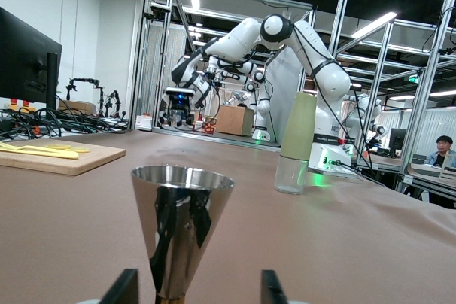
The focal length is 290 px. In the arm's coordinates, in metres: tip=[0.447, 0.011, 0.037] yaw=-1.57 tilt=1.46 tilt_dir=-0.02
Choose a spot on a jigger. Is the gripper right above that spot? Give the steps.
Jigger: pixel (180, 235)
Where the gripper would land: (200, 281)
Gap right in the image: about -0.011 m
Gap up in the image: about -0.043 m (measured parallel to the ground, though from here the point appears above the landing spot)
Image right, in the arm's axes = (cos(yaw), sin(yaw)) = (cos(-1.57), sin(-1.57)) = (0.001, -1.000)
Image up, in the arm's axes = (-sin(yaw), cos(yaw)) = (1.000, 0.001)
Move = gap right * image right + gap up * image up = -0.011 * (0.001, -1.000) + (-0.043) * (1.000, 0.001) = (-0.043, 0.011) m
Target = tip + move = (0.447, 0.011) + (-0.043, 0.011) = (0.404, 0.022) m
Distance to move = sqrt((-0.043)^2 + 0.011^2) = 0.044 m
Lined up (within 0.02 m)? 0.044 >= 0.02, so no
